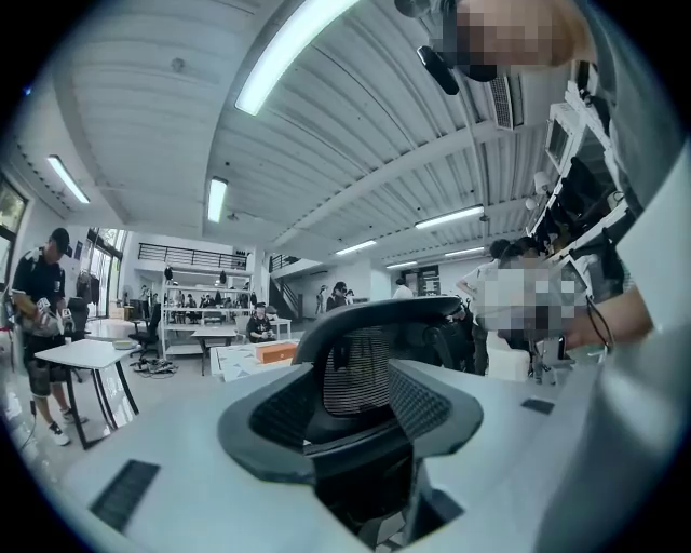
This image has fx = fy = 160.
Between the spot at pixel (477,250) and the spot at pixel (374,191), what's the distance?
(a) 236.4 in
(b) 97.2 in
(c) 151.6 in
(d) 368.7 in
c
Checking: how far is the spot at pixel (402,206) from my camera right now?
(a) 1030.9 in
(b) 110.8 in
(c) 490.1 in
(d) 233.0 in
b
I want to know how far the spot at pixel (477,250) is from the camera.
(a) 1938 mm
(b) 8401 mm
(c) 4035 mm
c
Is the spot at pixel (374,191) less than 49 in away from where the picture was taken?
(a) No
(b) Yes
a
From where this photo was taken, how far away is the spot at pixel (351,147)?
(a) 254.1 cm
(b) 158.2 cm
b
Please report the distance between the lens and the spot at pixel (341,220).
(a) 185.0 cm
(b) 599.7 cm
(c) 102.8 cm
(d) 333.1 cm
d
